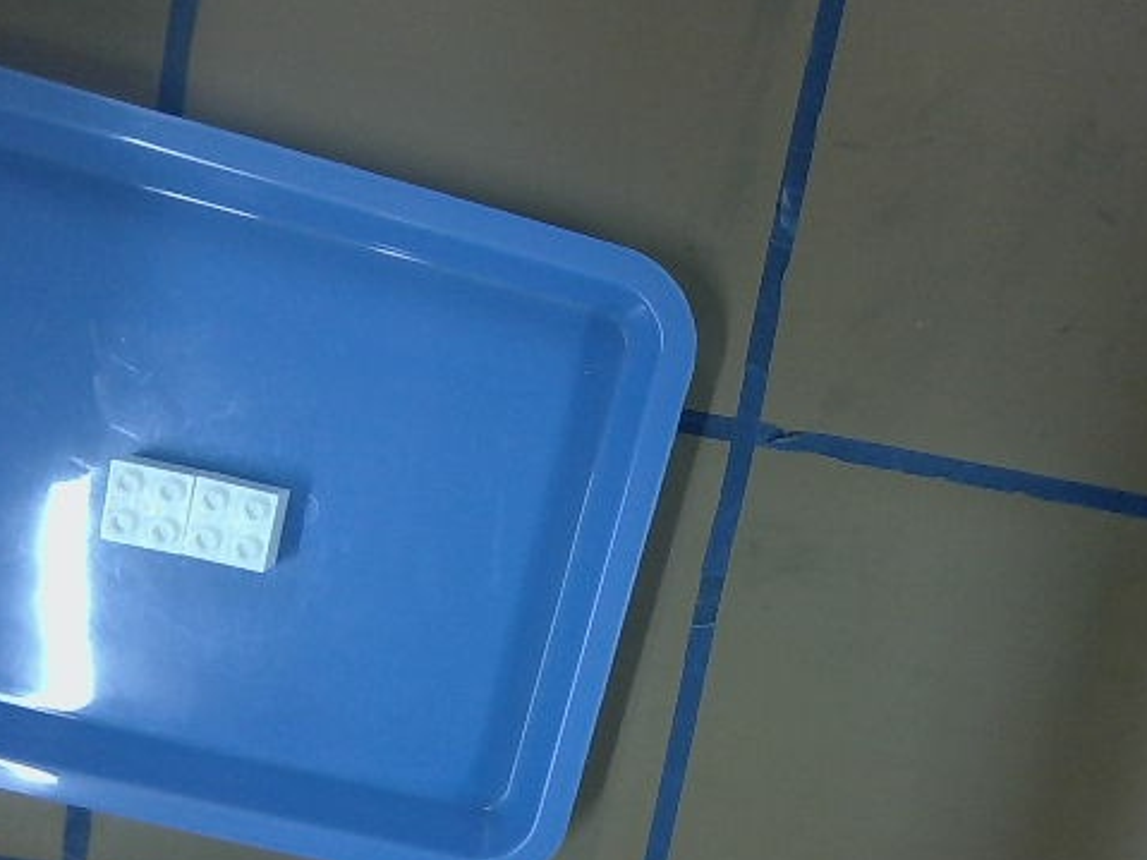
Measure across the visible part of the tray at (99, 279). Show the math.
Actual span ≈ 26.5 cm
Opposite edges: (110, 811), (289, 152)
Span in pixels = √((289 − 110)² + (811 − 152)²) = 683 px
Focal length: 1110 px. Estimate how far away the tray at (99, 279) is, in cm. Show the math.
Distance from the camera = focal length × actual span / span in pixels = 1110 × 26.5 / 683 = 43.1 cm
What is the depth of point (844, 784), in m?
0.493
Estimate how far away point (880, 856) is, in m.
0.500
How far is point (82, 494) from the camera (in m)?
0.452
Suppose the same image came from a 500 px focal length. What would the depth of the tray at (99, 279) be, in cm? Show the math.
Distance from the camera = focal length × actual span / span in pixels = 500 × 26.5 / 683 = 19.4 cm
